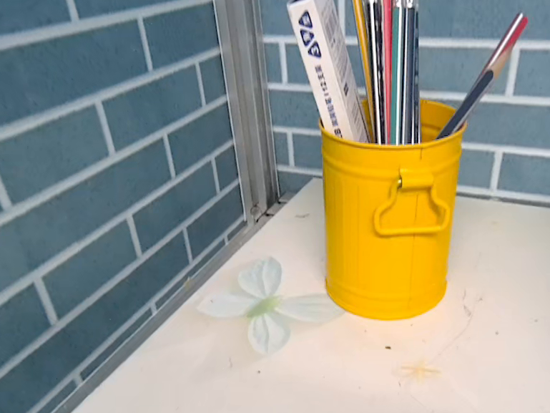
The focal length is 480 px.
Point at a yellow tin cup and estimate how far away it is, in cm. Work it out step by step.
Position in the image: (390, 187)
Edge pixels: (326, 212), (453, 208)
Size in pixels = sqrt((453 - 326)**2 + (212 - 208)**2) = 127 px
True size ~ 8.2 cm
Depth = focal length * true size / size in pixels = 480 * 8.2 / 127 = 31.0 cm
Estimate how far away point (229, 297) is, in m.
0.36
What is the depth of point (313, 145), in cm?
52.9
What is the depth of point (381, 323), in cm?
33.0
